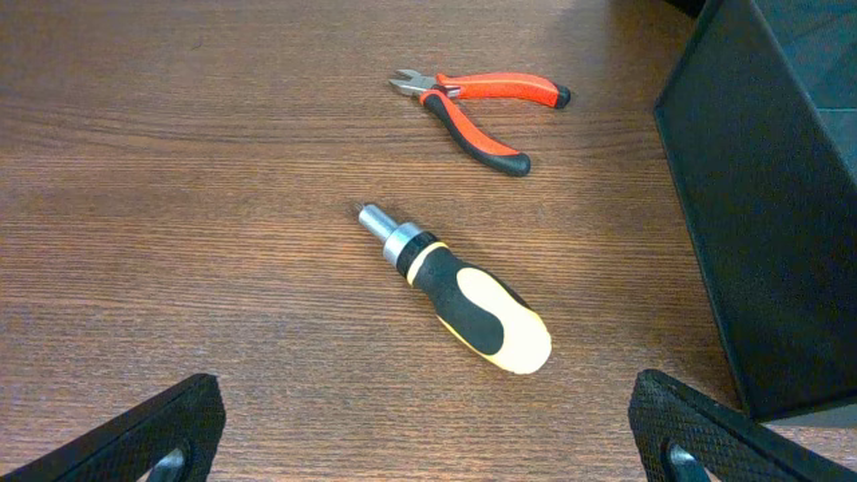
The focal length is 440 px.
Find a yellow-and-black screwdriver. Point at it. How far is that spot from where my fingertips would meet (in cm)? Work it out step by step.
Where the fingertips would meet: at (425, 395), depth ≈ 9.5 cm
Yellow-and-black screwdriver: at (486, 315), depth ≈ 17.3 cm
Ahead = object depth - fingertip depth = 17.3 - 9.5 = 7.8 cm
Right of the fingertips ≈ 2.4 cm
Down from the fingertips ≈ -0.5 cm
Straight-line distance = √(ahead² + right² + down²) = √(7.8² + 2.4² + (-0.5)²) = 8.2 cm
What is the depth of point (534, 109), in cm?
27.1
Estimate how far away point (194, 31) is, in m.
0.325
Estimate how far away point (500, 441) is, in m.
0.177
